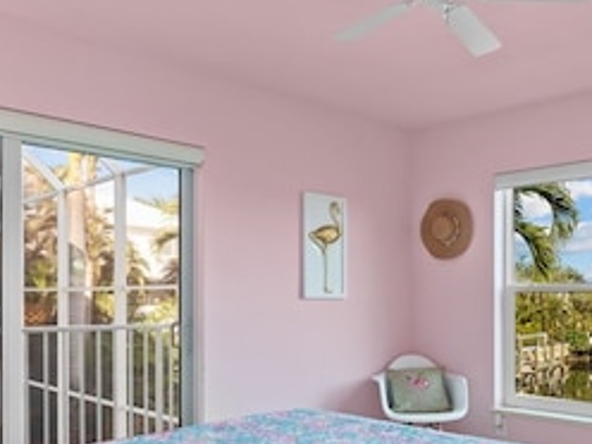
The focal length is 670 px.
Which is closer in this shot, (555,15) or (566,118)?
(555,15)

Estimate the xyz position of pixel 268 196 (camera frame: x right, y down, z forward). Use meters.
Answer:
(-0.15, -0.14, 4.35)

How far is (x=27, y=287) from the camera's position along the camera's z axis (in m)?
3.59

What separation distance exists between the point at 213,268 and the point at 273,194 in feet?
2.15

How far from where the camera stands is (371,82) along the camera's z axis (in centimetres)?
411

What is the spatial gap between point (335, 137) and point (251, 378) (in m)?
1.75

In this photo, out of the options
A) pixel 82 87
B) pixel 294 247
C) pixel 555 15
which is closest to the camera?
pixel 555 15

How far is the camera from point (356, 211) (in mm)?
4821

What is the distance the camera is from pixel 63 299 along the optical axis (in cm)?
396

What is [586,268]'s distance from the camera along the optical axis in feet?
13.7

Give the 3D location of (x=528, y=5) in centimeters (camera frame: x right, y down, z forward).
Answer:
(104, -95, 298)

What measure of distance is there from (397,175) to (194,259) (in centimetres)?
184

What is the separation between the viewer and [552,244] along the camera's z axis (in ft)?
14.4

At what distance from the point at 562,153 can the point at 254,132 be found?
197 centimetres

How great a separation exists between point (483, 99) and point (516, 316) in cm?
151

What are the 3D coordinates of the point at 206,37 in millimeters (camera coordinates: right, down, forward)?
(-409, -891, 3561)

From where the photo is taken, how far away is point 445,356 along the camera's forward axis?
4.81 m

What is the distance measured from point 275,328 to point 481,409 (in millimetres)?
1591

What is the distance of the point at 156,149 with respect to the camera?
3.87 m

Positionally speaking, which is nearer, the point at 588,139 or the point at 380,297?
the point at 588,139

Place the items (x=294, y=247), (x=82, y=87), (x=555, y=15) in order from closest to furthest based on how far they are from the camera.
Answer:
1. (x=555, y=15)
2. (x=82, y=87)
3. (x=294, y=247)

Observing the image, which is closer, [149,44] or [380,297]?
[149,44]

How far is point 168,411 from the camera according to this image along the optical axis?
4185 millimetres
